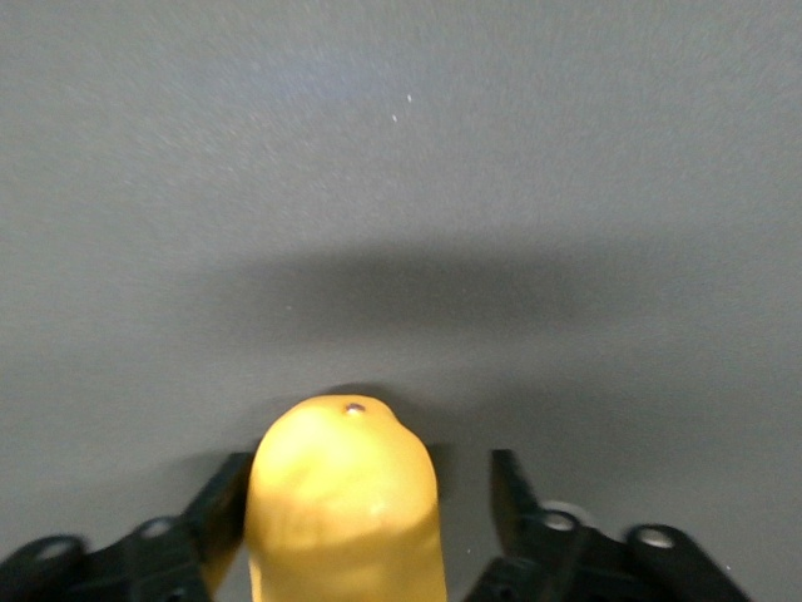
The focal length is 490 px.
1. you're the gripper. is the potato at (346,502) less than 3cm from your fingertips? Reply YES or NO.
NO
